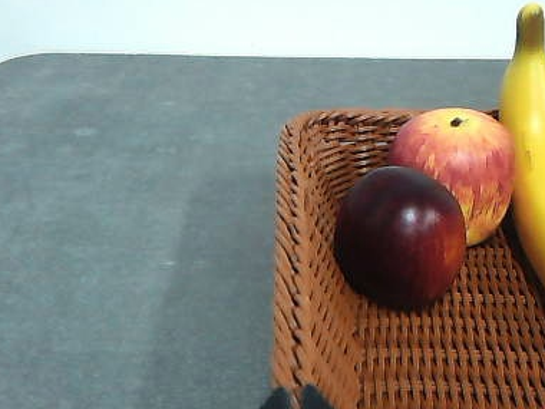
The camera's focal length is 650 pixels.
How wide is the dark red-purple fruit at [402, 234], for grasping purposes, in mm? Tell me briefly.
The width across the dark red-purple fruit at [402, 234] works out to 64 mm.
